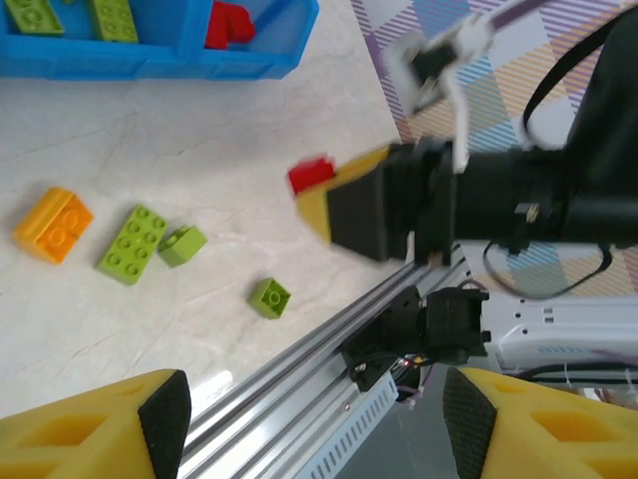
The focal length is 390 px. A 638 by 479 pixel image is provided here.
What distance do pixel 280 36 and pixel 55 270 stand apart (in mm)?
347

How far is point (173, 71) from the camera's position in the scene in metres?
0.368

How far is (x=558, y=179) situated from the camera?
0.206 meters

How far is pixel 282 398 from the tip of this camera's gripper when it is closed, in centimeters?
35.3

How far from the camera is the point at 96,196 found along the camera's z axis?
33.1cm

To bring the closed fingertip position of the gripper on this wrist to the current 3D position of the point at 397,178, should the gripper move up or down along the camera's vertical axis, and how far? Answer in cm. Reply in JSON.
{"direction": "up", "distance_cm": 7.0}

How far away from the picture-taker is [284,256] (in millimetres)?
462

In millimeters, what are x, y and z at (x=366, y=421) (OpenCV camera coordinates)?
(67, 229, 494)

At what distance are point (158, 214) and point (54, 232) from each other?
0.097 m

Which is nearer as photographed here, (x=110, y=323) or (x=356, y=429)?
(x=110, y=323)

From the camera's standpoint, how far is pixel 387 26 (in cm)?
75.0

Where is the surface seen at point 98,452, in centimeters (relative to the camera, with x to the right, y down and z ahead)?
(-3.2, 3.1, 5.7)

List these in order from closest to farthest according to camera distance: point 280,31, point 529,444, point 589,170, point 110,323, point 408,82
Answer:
point 529,444, point 589,170, point 408,82, point 110,323, point 280,31

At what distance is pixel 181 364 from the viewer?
351 millimetres

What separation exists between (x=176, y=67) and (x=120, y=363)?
0.266 m

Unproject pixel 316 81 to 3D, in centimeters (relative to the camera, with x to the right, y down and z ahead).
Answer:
(0.5, -23.6, 57.8)

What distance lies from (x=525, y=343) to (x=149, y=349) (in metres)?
0.397

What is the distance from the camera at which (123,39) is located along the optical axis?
0.352m

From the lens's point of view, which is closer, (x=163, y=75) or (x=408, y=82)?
(x=408, y=82)

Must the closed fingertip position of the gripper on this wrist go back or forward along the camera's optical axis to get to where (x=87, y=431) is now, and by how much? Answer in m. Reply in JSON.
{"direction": "back", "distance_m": 0.024}

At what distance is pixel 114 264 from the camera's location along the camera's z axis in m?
0.307

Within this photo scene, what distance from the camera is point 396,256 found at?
23.5 centimetres

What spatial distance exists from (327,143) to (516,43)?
0.360 meters

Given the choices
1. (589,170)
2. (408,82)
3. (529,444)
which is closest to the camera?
(529,444)

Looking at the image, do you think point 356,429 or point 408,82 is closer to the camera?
point 408,82

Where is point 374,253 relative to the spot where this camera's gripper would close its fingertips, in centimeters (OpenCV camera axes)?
(3.5, -2.7, 13.9)

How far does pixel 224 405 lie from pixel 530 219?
309mm
